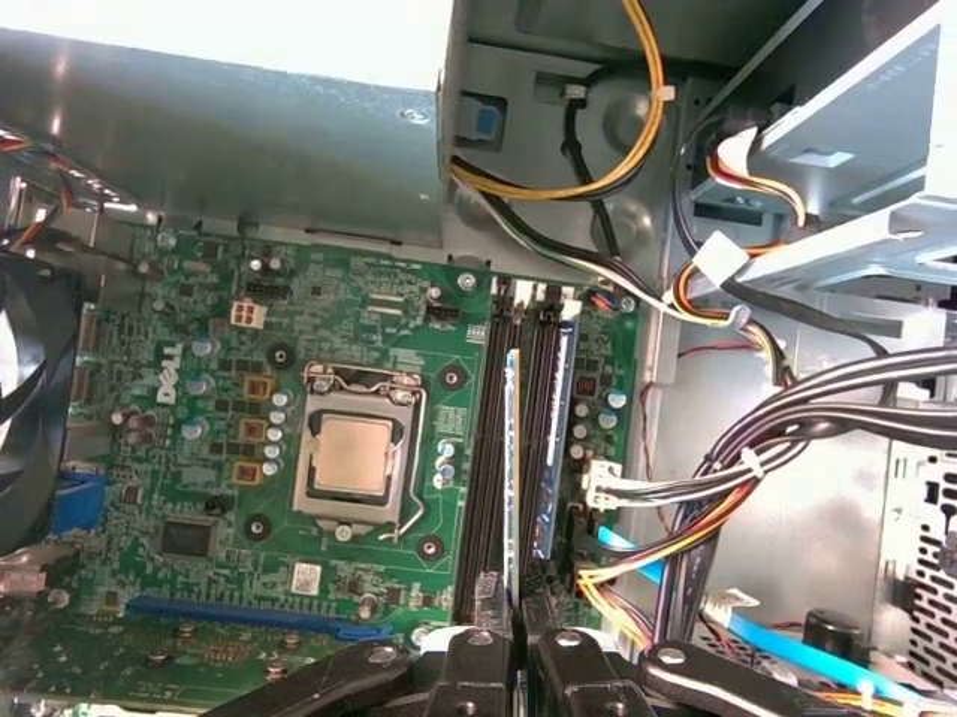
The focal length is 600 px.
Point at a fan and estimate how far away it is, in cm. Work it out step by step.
Pixel: (41, 305)
Edge pixels: (41, 262), (41, 534)
Size in pixels = 534 - 262 = 272 px
True size ~ 9.1 cm
Depth = focal length * true size / size in pixels = 600 * 9.1 / 272 = 20.1 cm
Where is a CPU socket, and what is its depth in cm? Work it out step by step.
Pixel: (356, 466)
Edge pixels: (355, 532), (370, 370)
Size in pixels = sqrt((370 - 355)**2 + (532 - 370)**2) = 163 px
True size ~ 7.1 cm
Depth = focal length * true size / size in pixels = 600 * 7.1 / 163 = 26.1 cm
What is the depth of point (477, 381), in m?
0.264
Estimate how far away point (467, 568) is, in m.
0.256
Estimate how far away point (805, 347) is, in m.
0.245
